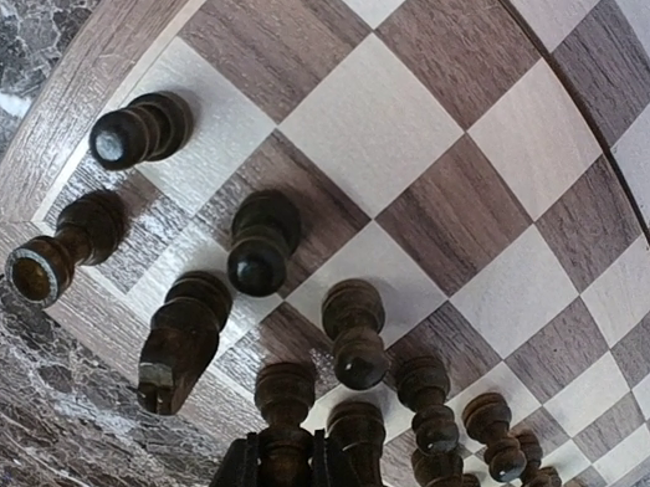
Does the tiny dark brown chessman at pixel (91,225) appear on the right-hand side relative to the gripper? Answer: nope
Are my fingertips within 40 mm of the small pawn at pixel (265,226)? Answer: nope
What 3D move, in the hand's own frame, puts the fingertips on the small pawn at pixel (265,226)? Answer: left: 0.004 m, up: 0.055 m, forward: 0.012 m
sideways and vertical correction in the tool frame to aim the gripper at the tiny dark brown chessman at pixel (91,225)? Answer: left: 0.044 m, up: 0.051 m
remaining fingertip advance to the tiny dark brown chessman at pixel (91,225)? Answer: 0.021 m
